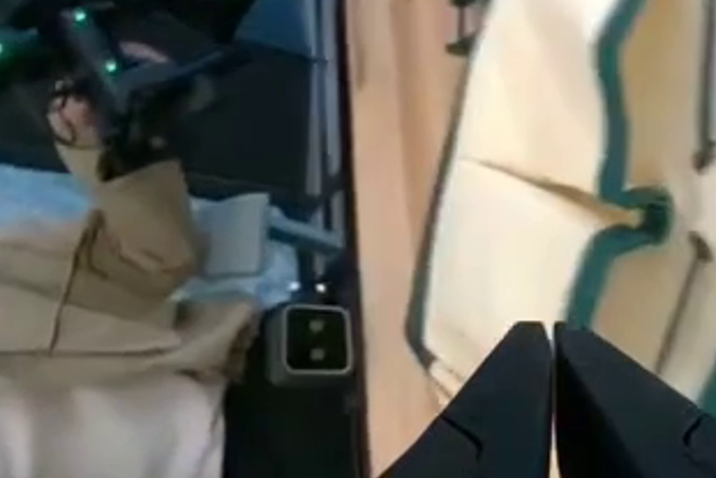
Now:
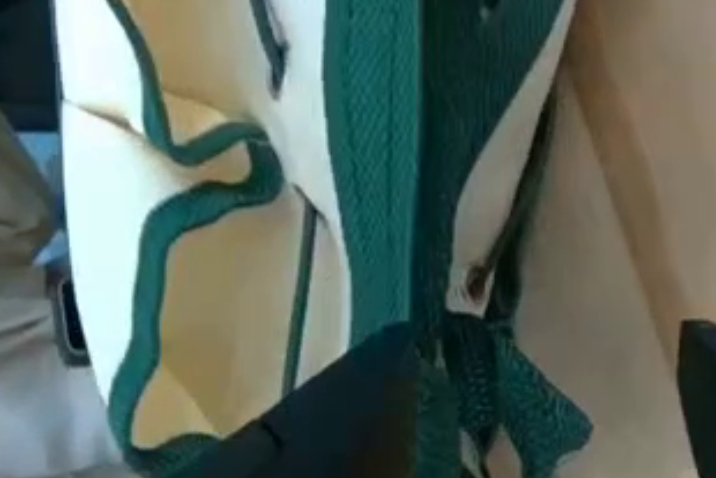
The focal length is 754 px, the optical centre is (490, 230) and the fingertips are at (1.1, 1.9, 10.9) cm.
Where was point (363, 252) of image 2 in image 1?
out of view
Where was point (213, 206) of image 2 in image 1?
[634, 239]
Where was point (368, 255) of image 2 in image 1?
out of view
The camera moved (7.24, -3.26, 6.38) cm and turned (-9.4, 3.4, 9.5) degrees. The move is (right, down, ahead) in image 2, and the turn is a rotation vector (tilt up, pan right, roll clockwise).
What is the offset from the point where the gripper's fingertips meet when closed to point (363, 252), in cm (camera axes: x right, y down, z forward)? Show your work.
Match in image 1: out of view, so can't triangulate
Estimated depth ~ 12.1 cm
Right of the camera = (x - centre x) * depth / focal length = (363 - 490) * 12.1 / 754 = -2.0 cm
Down from the camera = (y - centre y) * depth / focal length = (252 - 230) * 12.1 / 754 = 0.4 cm
From the fingertips = (right, down, depth) - fingertips = (-2.0, 0.4, 12.1) - (1.1, 1.9, 10.9) = (-3.1, -1.5, 1.2) cm
Would closing now pinch that exact spot? no
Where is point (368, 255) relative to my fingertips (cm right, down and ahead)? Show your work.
Match in image 1: out of view, so can't triangulate
Estimated depth ~ 12.1 cm
Right of the camera = (x - centre x) * depth / focal length = (368 - 490) * 12.1 / 754 = -2.0 cm
Down from the camera = (y - centre y) * depth / focal length = (255 - 230) * 12.1 / 754 = 0.4 cm
From the fingertips = (right, down, depth) - fingertips = (-2.0, 0.4, 12.1) - (1.1, 1.9, 10.9) = (-3.1, -1.5, 1.2) cm
Would closing now pinch that exact spot? no
